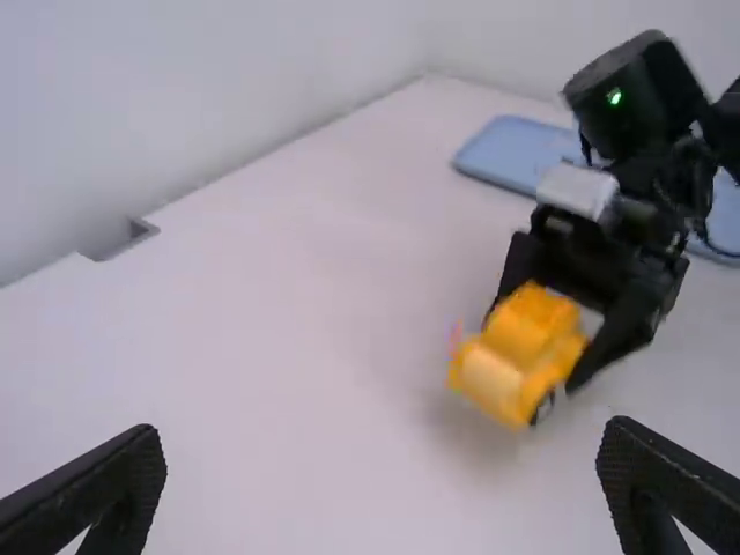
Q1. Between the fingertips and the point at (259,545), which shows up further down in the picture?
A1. the point at (259,545)

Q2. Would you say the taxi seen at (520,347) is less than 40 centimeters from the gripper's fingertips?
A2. yes

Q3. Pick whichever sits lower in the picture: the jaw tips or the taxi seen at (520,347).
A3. the jaw tips

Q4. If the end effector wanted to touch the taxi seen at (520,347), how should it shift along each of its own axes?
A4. right by 7.9 centimeters, down by 7.3 centimeters, forward by 14.2 centimeters

